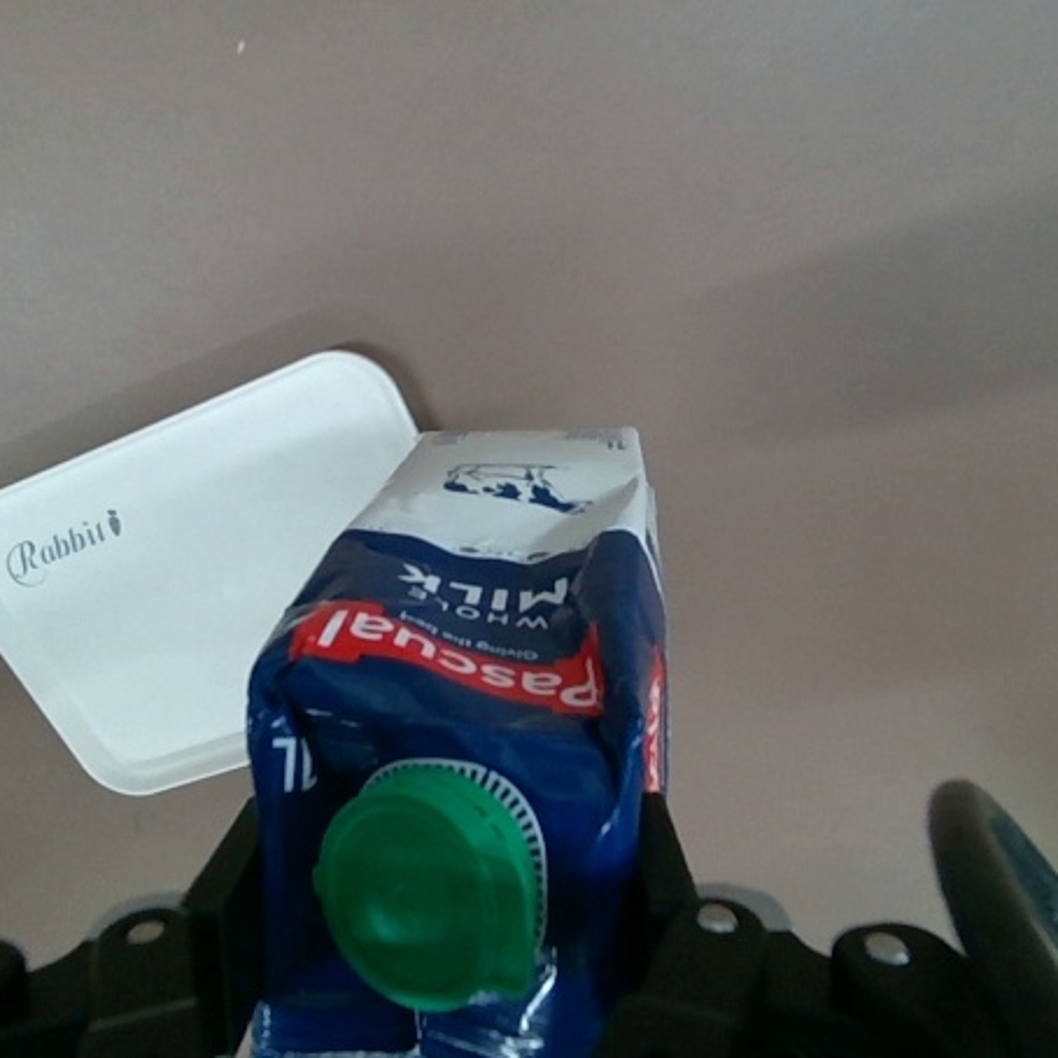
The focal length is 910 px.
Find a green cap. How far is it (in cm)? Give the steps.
Pixel: (427, 884)
Edges: (400, 766), (454, 1007)
Apparent size = √((454 - 400)² + (1007 - 766)²) = 247 px
Physical size ≈ 3.3 cm
Distance = focal length · physical size / apparent size = 910 · 3.3 / 247 = 12.2 cm
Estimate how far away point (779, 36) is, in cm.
39.9
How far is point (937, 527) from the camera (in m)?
0.484
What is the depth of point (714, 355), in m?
0.457
